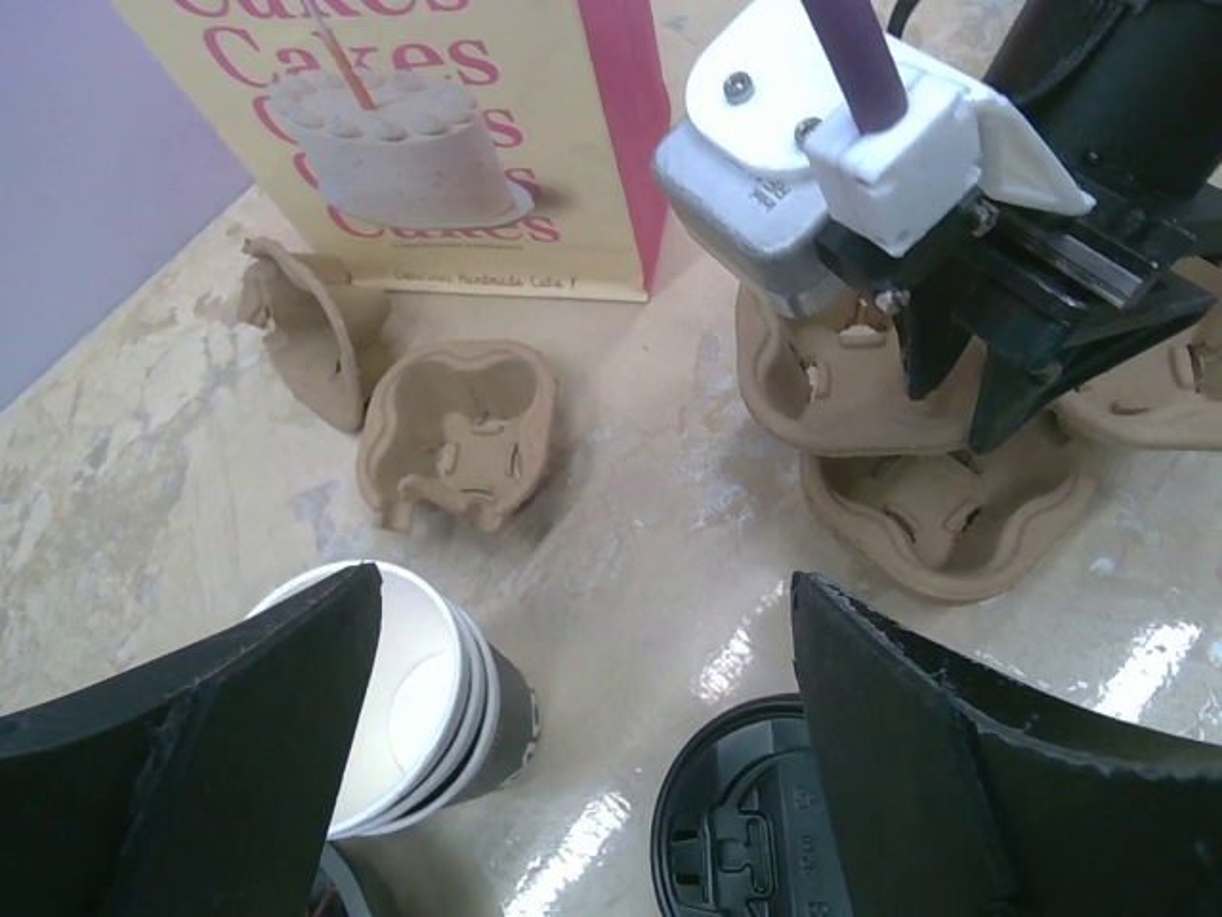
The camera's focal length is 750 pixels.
[INFO] farthest of the brown pulp cup carrier located at (455, 438) and the round black lid: The brown pulp cup carrier.
[INFO] distance from the round black lid located at (745, 841) to the brown pulp cup carrier located at (455, 438): 0.282m.
[INFO] the brown pulp cup carrier located at (455, 438) grasp width: 0.102m.
